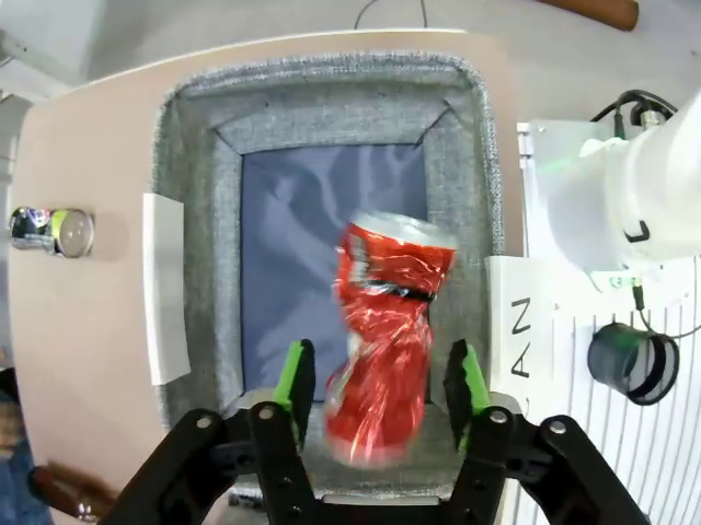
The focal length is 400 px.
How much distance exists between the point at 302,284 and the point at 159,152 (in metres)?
0.155

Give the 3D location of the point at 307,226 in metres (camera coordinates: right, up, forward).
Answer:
(-0.036, 0.034, 0.325)

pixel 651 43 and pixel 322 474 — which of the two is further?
pixel 651 43

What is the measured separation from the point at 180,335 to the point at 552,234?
0.405 metres

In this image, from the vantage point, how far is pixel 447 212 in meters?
0.300

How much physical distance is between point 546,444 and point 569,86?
53.34 inches

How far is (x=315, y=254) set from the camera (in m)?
0.324

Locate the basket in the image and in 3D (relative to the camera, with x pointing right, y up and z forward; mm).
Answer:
(197, 218), at (-120, 39, 295)

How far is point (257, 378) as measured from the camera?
32.8 centimetres

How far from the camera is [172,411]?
0.243m

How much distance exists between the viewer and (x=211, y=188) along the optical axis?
316 mm

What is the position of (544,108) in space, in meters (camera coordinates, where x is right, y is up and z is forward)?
(0.618, 0.508, 1.091)

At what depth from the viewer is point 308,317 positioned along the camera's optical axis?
0.325 m

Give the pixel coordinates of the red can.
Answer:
[389,317]

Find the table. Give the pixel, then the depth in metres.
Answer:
(89, 361), 0.361 metres

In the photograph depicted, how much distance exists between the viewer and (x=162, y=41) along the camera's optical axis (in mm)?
1309

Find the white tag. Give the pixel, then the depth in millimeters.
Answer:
[165, 290], 248 millimeters

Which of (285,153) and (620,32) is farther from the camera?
(620,32)

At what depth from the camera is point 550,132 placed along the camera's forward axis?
1.377 feet

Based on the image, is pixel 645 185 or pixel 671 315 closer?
pixel 645 185

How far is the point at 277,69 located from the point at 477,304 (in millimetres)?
216
